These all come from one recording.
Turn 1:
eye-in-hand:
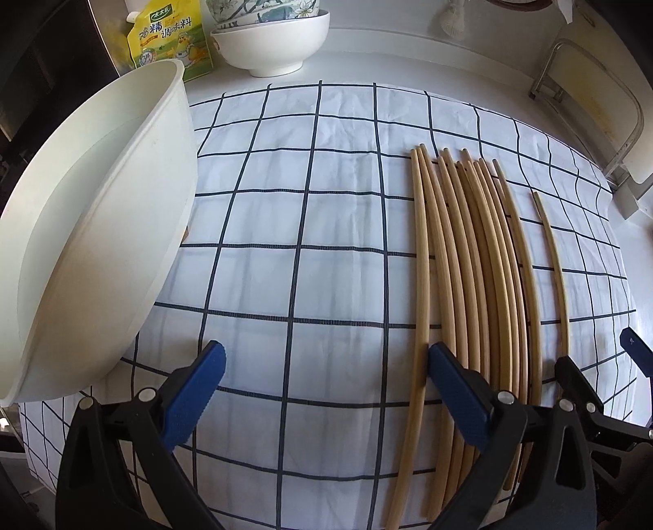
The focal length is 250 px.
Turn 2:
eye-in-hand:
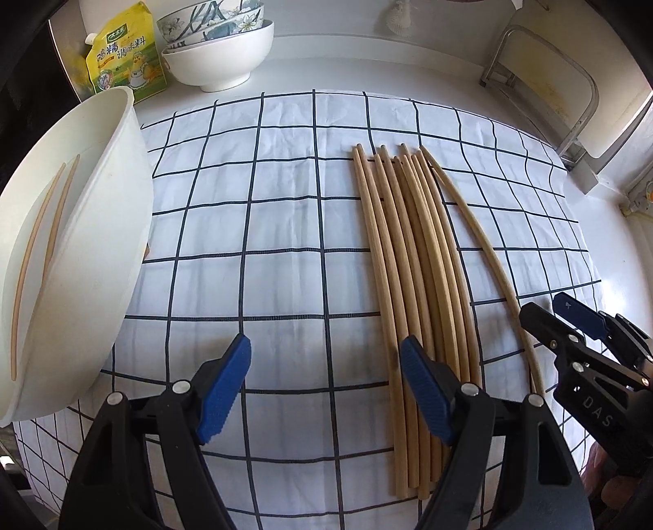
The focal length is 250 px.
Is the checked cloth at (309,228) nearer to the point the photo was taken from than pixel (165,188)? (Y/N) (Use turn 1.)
N
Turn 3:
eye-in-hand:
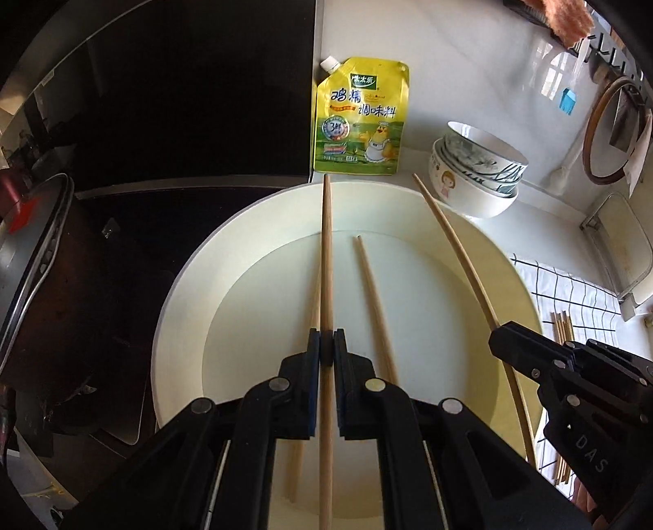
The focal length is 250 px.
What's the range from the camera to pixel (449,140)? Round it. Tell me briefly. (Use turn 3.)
Somewhere near 24 cm.
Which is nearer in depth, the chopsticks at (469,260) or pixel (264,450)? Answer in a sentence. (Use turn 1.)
I'd say pixel (264,450).
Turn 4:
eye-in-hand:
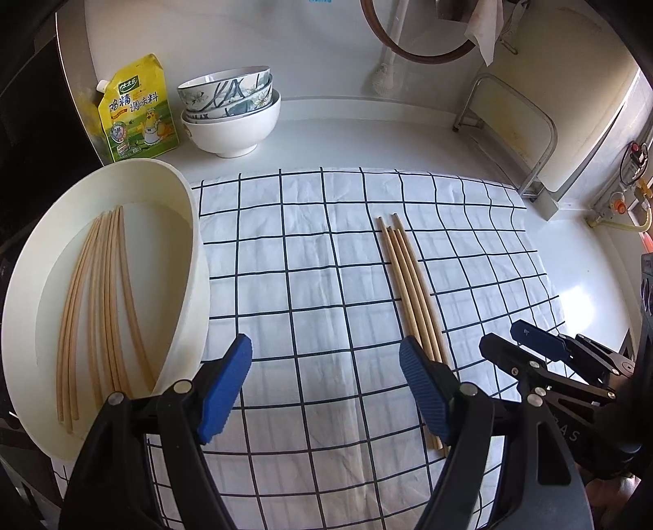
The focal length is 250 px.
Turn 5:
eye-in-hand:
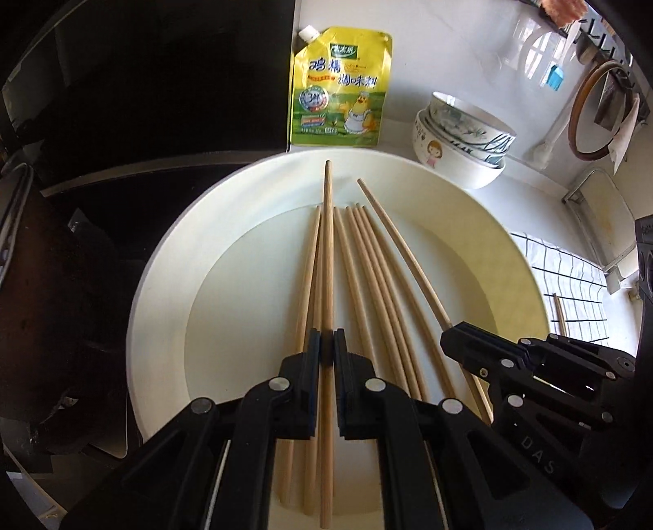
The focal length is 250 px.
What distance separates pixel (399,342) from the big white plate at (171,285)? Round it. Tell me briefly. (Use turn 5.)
~16 cm
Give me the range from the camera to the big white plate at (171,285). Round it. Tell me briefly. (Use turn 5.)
14 cm.
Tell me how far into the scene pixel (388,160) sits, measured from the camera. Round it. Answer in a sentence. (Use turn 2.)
It's 17 cm away.
